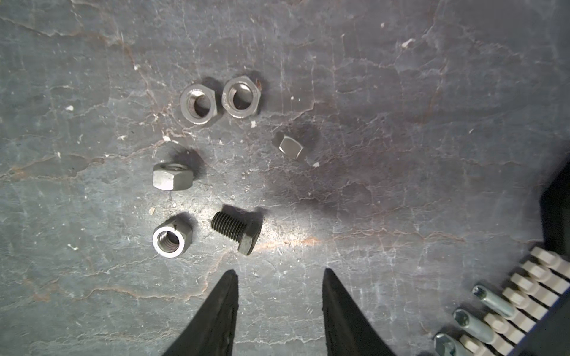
Please report the distance between the lens and the point at <140, 265>. Roughly is fine. Don't use digits.
sixteen centimetres
Could you estimate how far the point at <506, 329> is from the camera? Roughly is fine. Don't use digits.
fifteen centimetres
Give me the range from the camera to the point at <469, 75>. Roughly is fine. Don't use digits.
thirteen centimetres
